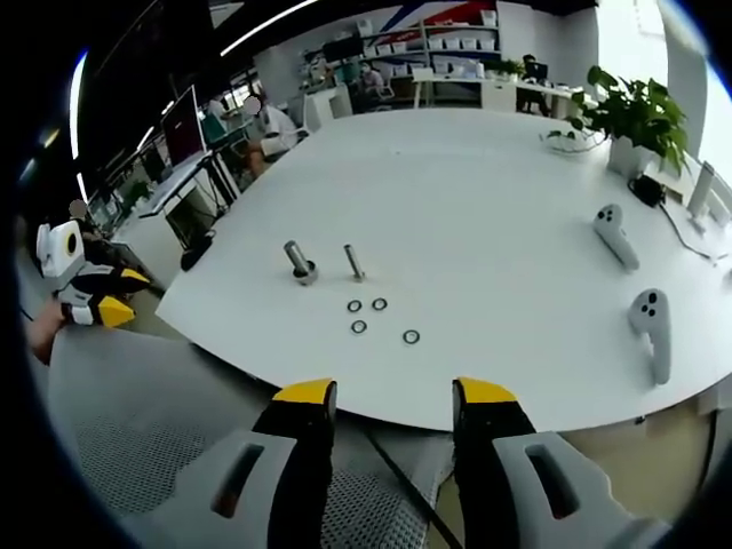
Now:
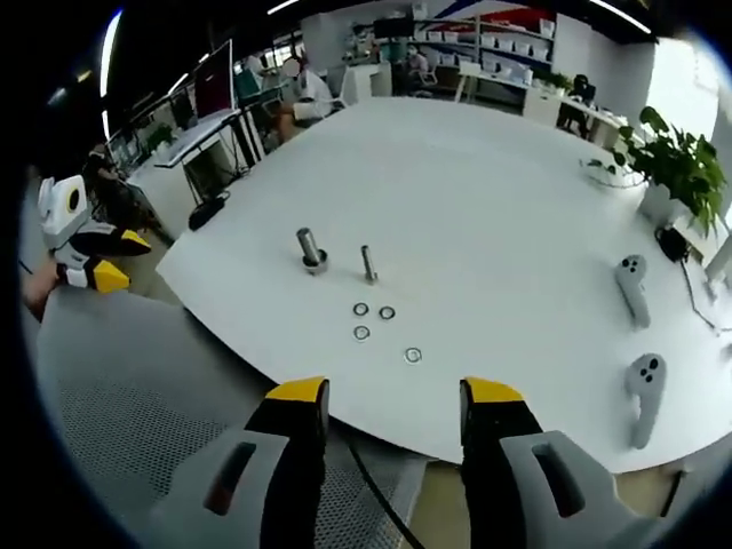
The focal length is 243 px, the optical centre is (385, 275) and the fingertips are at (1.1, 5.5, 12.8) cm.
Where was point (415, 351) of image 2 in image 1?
[413, 333]
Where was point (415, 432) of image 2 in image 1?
[424, 412]
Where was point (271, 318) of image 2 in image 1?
[272, 331]
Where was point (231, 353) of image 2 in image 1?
[241, 374]
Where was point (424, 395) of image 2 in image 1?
[429, 372]
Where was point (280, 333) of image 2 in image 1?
[282, 343]
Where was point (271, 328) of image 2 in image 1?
[273, 341]
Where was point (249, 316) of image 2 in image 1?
[251, 334]
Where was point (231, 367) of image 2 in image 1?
[244, 389]
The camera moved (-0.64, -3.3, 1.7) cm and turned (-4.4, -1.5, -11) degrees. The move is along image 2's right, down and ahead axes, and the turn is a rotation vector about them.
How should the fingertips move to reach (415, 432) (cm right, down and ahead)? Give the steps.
Match in image 1: (424, 412)
Lens distortion: too large to triangulate
Depth: about 20.0 cm
Right of the camera: about 3.0 cm
Down from the camera: about 15.4 cm
Offset = (right, down, depth) - fingertips = (3.0, 15.4, 20.0) - (1.1, 5.5, 12.8) = (1.9, 9.9, 7.2) cm
Between the fingers? no
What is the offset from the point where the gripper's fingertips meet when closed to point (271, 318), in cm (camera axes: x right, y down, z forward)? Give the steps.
Match in image 1: (272, 331)
Lens distortion: small
With the camera's turn undone = (272, 331) rotated by (4.4, 1.5, 11) degrees = (274, 290)
Shift in y = 290 - 318 = -28 px
Pixels from centre = 290 - 275 = 15 px
Depth = (focal length * move down - pixels from centre * move ahead) / shift = (243 * (-3.3) - 15 * 1.7) / (-28) = (-801.9 - 25.5) / (-28) = -827.4 / (-28) = 29.6 cm
Right of the camera: about -15.3 cm
Down from the camera: about 5.7 cm
Offset = (right, down, depth) - fingertips = (-15.3, 5.7, 29.6) - (1.1, 5.5, 12.8) = (-16.4, 0.2, 16.8) cm
Between the fingers? no
